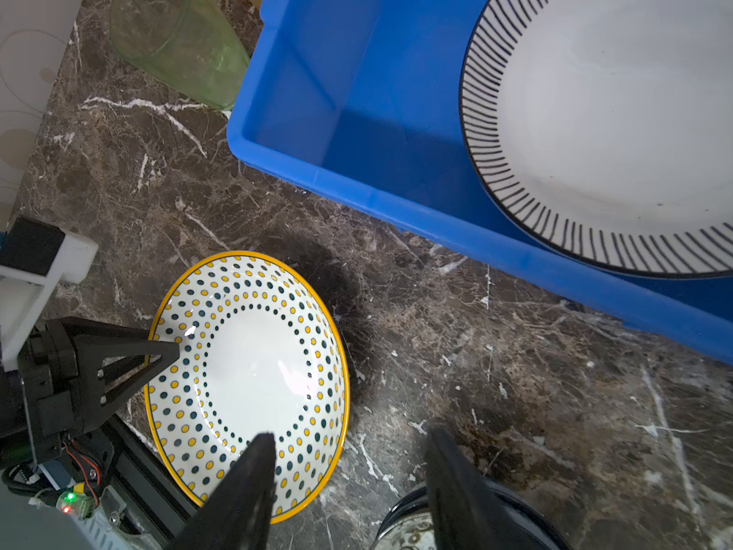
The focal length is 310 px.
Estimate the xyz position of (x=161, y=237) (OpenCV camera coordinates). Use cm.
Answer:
(-22.6, -3.8, 32.7)

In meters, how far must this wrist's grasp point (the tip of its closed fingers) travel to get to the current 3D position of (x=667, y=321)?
0.124

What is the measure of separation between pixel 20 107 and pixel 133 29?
35.5 centimetres

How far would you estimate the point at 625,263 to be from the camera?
0.160 meters

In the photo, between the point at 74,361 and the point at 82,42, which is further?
the point at 82,42

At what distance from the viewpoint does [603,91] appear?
7.34 inches

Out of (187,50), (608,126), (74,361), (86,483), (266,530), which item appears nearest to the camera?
(266,530)

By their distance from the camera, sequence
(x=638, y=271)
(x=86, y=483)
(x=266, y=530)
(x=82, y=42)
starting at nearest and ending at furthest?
(x=266, y=530)
(x=638, y=271)
(x=86, y=483)
(x=82, y=42)

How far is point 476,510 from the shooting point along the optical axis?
6.4 centimetres

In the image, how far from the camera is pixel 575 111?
0.627 feet

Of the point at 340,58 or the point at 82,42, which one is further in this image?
the point at 82,42

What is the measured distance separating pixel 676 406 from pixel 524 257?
15.9 centimetres

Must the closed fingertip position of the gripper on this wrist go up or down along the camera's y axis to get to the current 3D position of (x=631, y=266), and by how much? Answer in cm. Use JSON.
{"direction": "up", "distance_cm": 5.4}

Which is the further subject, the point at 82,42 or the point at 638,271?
the point at 82,42

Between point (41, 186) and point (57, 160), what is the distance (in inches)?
1.77

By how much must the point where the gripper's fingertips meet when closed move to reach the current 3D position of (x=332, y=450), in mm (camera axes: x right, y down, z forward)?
(-20, 71, 131)

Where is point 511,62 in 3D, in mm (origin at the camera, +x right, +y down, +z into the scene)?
(93, -128, 201)

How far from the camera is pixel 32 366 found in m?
0.185

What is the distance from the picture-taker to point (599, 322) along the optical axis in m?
0.209

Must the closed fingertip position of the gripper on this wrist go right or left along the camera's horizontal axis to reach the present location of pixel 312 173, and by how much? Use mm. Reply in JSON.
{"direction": "left", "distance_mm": 24}

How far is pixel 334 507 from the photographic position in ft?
0.838

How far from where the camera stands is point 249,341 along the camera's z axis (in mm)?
276

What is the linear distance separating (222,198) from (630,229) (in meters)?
0.323

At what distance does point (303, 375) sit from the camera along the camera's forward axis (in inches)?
10.25

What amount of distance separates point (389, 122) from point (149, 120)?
0.949 ft

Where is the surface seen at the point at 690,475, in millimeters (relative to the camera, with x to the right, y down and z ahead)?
(192, 111, 193)

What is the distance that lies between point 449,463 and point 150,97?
449mm
